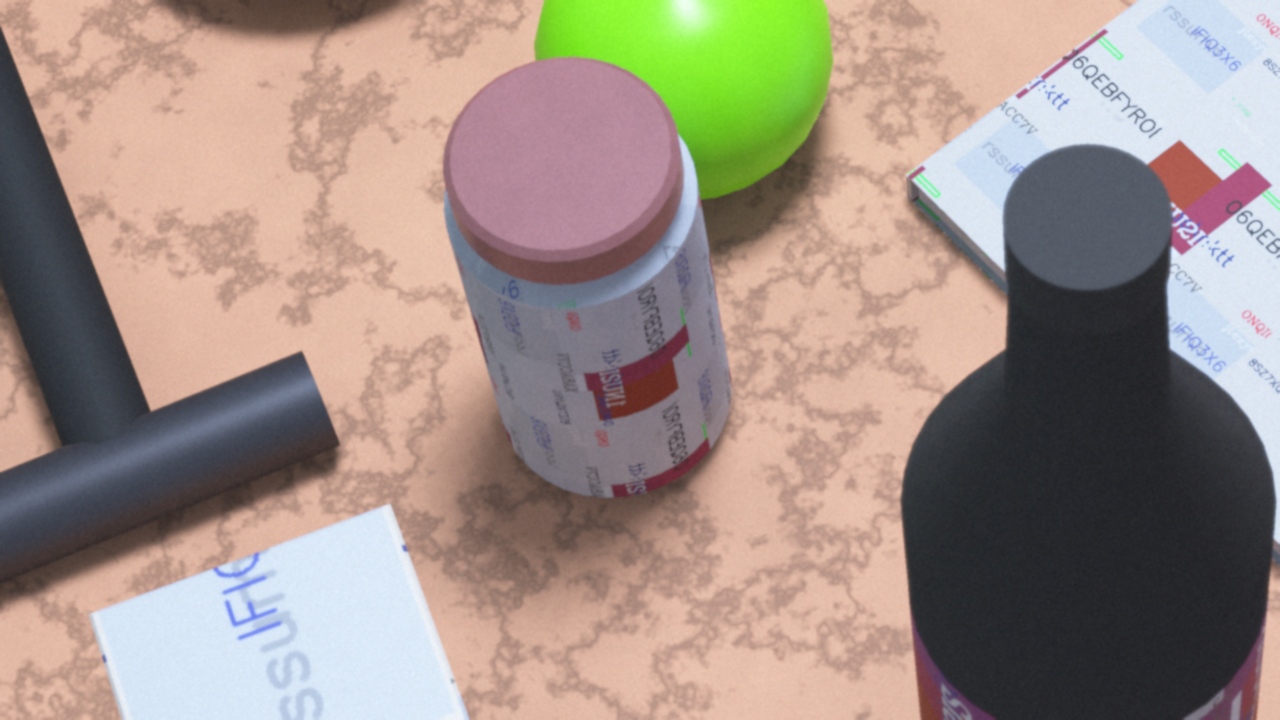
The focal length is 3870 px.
line length the jar at <588, 275> to the bottle at <1088, 484>: 0.20 m.
the jar at <588, 275> camera range: 0.90 m.
Distance (point <1175, 1>, point <964, 371>): 0.12 m.
farther from camera (the bottle at <1088, 484> vs point <1073, 53>): Point <1073, 53>.
farther of point <1175, 534> and point <1175, 1>: Point <1175, 1>.
